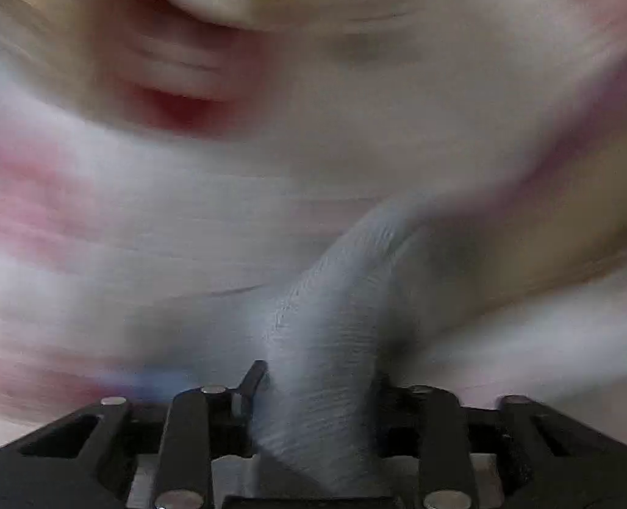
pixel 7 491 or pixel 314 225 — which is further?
pixel 314 225

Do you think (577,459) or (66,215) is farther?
(66,215)

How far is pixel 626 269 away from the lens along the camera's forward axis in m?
0.381

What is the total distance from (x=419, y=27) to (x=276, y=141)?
19.1 cm

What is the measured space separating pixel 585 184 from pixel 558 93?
109 millimetres

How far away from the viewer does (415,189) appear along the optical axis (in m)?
0.475

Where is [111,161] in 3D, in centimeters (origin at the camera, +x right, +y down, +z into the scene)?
(-25.0, -11.6, 52.4)

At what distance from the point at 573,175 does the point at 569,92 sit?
0.096 meters

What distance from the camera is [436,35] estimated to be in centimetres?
39.1

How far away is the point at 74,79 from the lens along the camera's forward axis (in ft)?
1.540

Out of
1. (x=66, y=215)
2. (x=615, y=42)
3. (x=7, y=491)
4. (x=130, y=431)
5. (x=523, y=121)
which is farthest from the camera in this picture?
(x=66, y=215)

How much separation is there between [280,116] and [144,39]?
178 mm

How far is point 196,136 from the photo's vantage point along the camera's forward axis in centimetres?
49.0

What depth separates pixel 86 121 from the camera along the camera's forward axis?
50.3cm

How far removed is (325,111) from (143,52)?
21.5 cm

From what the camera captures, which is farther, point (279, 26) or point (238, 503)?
point (279, 26)

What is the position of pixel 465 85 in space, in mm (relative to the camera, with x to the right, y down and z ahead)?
(148, -165, 409)

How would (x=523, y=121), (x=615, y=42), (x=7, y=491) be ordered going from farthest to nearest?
(x=523, y=121)
(x=615, y=42)
(x=7, y=491)

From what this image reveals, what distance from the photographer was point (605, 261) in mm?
408

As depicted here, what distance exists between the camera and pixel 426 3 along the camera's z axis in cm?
37.7

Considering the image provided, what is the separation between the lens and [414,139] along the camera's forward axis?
44.9 cm

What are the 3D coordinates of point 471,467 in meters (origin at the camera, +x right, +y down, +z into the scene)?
(0.025, 0.033, 0.063)

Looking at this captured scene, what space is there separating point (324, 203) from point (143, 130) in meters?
0.229
